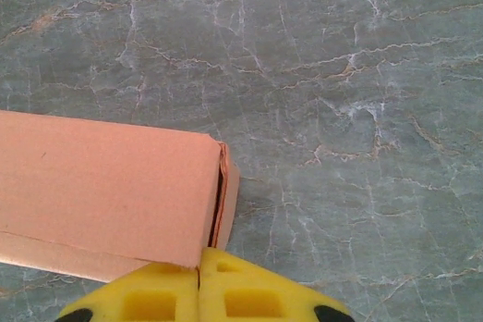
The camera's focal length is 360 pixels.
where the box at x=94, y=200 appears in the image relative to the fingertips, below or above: above
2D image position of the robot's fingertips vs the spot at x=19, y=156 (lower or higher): lower
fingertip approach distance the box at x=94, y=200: 0.3 in
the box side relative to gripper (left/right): left
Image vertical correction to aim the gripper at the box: up
